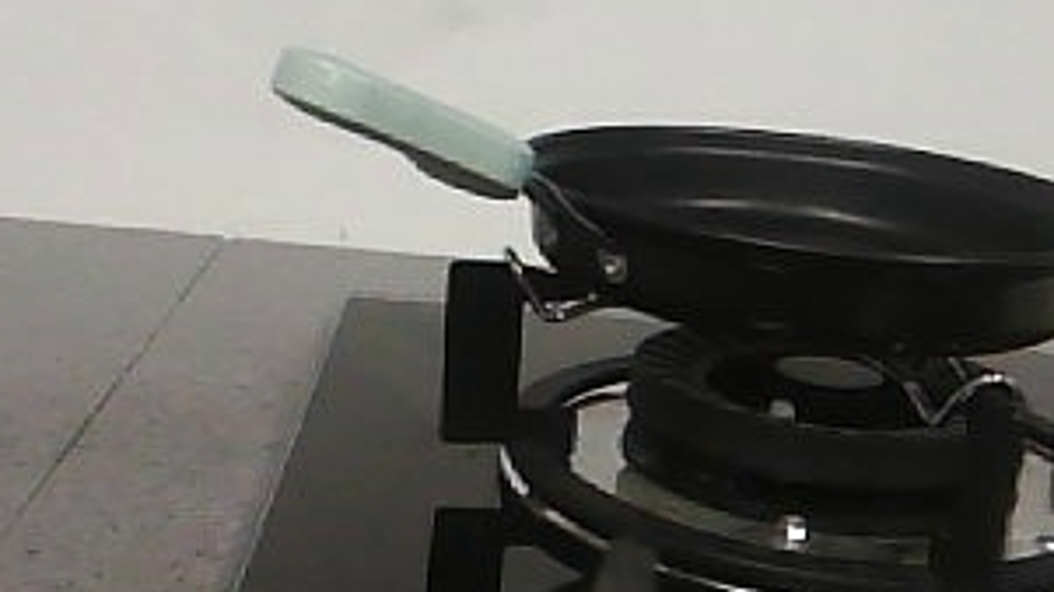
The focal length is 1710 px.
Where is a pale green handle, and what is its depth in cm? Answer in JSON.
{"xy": [453, 145], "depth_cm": 36.9}
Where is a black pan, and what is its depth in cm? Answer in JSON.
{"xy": [926, 229], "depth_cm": 51.0}
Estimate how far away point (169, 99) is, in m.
0.718
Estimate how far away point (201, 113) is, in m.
0.721
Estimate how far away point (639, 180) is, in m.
0.496
